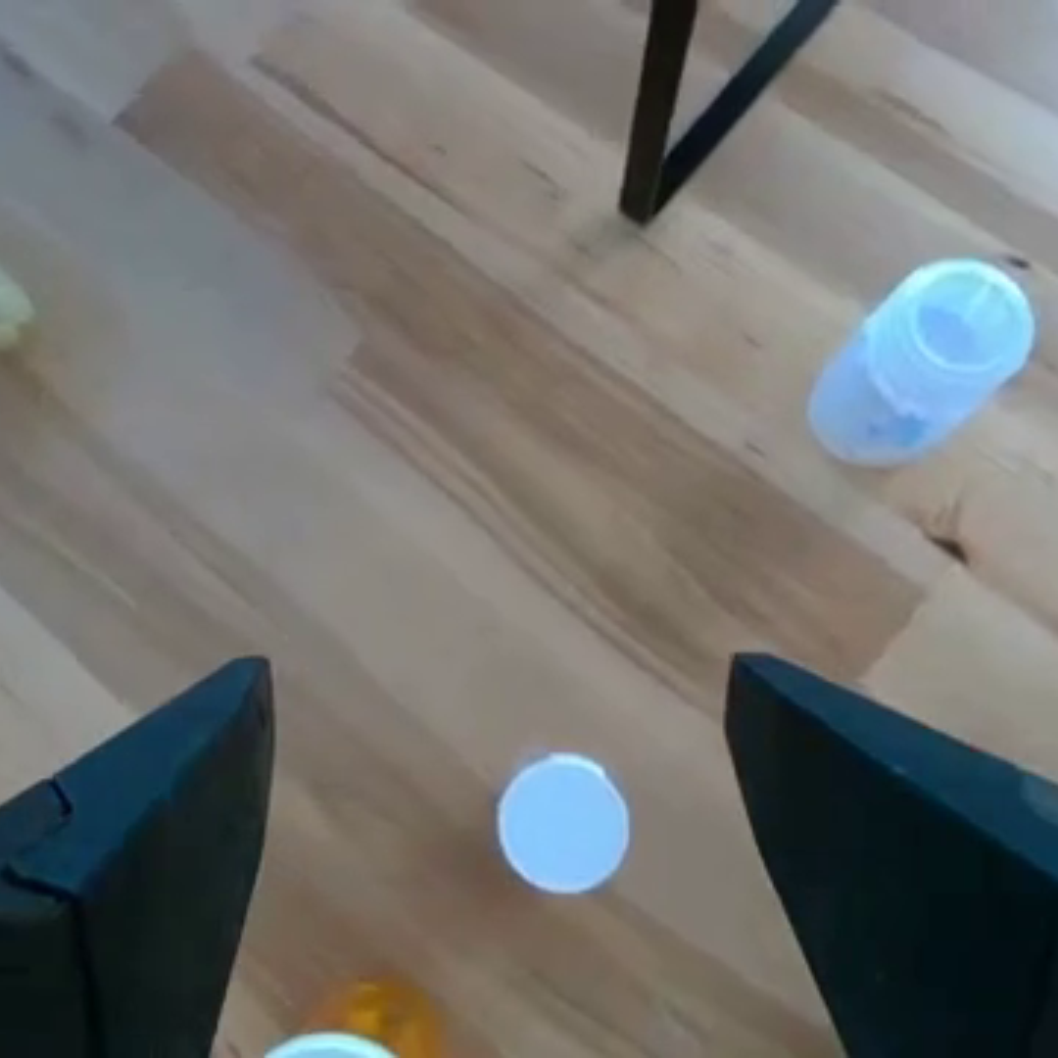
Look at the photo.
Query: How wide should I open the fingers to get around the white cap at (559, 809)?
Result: That'd be about 2.6 centimeters.
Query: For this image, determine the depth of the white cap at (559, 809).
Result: It's about 19.1 centimeters away.
